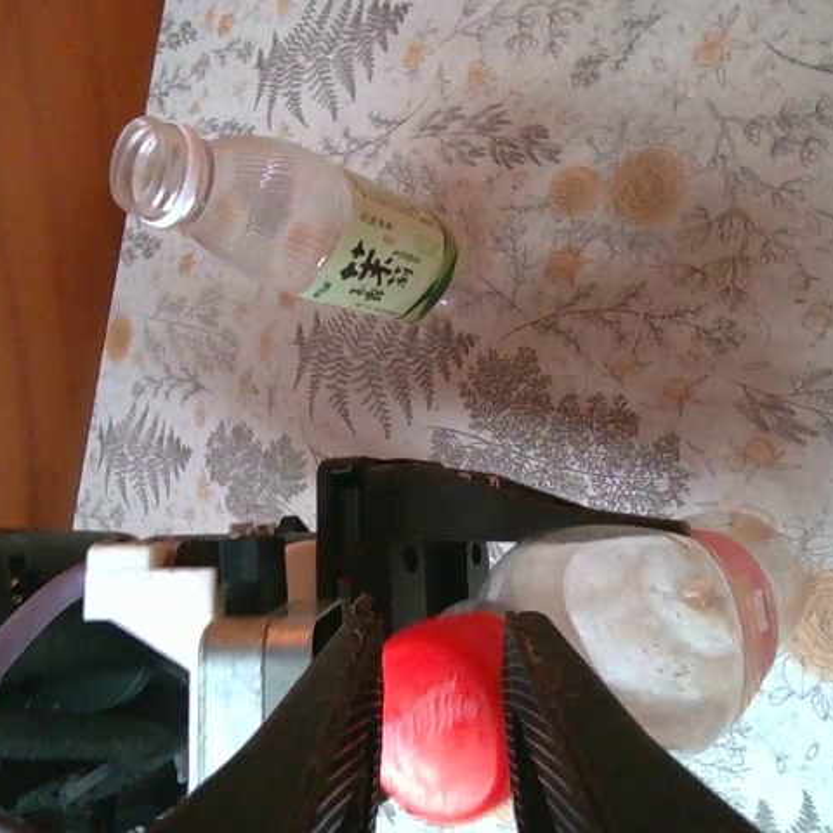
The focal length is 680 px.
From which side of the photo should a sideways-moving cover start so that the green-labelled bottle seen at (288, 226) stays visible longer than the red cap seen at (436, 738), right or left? Right
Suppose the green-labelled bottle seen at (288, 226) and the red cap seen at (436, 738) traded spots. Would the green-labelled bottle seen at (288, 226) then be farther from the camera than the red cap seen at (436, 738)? No
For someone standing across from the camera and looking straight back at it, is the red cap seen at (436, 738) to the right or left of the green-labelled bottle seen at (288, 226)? Left
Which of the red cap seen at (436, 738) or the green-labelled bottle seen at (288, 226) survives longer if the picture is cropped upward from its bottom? The green-labelled bottle
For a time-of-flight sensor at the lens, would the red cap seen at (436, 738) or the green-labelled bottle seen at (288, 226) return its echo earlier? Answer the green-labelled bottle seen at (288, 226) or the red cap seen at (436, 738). The red cap
